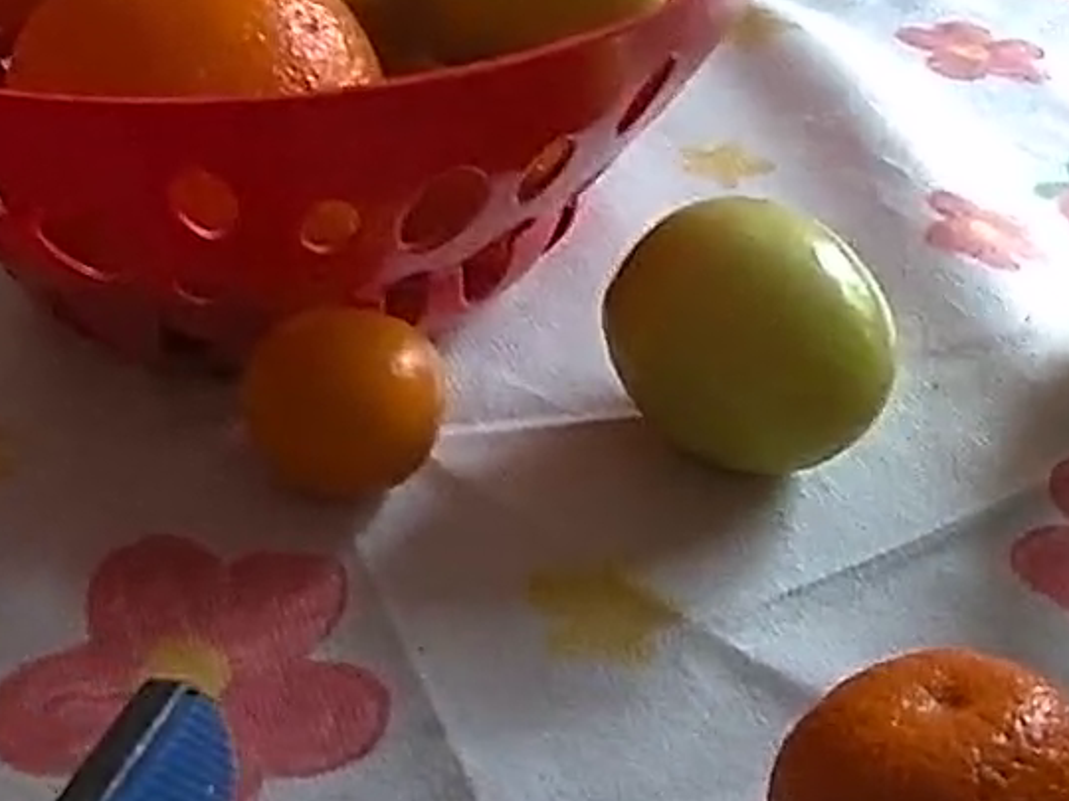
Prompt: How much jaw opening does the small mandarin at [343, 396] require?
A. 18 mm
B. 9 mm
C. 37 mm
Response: C. 37 mm

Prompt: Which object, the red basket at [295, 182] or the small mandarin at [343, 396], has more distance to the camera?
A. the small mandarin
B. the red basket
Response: A. the small mandarin

